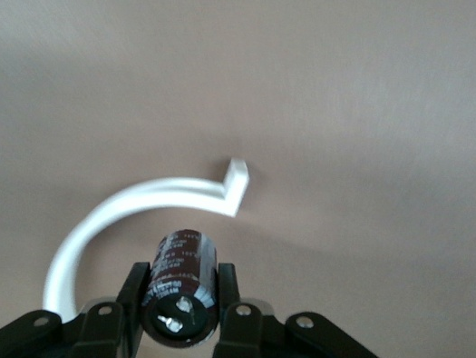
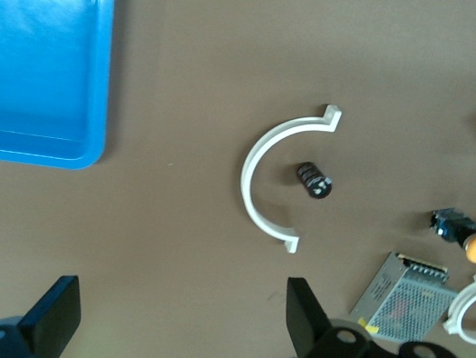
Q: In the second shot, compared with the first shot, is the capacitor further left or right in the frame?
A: right
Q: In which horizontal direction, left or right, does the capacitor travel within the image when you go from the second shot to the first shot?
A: left
